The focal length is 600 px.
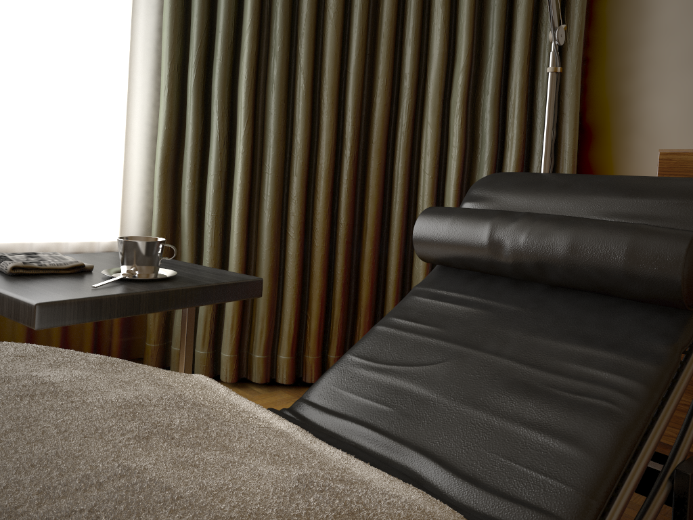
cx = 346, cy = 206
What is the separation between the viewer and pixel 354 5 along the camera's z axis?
6.98 ft

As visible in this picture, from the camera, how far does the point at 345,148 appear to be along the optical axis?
215 centimetres

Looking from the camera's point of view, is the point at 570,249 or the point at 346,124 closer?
the point at 570,249

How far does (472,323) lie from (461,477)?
35 cm

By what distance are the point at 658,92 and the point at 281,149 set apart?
1.34 m

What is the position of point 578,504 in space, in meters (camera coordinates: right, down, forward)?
(0.30, 0.38, 0.76)

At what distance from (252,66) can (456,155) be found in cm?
79

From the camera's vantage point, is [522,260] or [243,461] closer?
[243,461]

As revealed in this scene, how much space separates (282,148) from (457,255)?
1.03 meters

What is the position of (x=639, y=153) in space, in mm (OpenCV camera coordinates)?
(1050, -189, 2144)

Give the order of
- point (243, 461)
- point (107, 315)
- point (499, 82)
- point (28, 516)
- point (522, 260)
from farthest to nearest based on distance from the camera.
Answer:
point (499, 82) > point (522, 260) > point (107, 315) > point (243, 461) > point (28, 516)

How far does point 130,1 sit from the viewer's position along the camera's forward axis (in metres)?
2.14

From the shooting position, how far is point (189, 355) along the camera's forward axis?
59.9 inches

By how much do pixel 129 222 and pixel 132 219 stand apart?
0.02 metres

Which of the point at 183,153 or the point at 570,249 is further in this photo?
the point at 183,153

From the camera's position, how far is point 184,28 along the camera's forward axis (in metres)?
2.16

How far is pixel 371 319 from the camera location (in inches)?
87.1

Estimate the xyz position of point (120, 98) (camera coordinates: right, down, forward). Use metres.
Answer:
(-0.81, -0.39, 2.16)

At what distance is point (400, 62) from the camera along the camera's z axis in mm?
2217

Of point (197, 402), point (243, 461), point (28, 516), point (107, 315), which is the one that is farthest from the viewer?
point (107, 315)

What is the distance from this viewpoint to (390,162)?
7.39ft

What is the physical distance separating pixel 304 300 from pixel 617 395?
1.43 meters

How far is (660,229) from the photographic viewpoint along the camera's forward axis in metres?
1.00
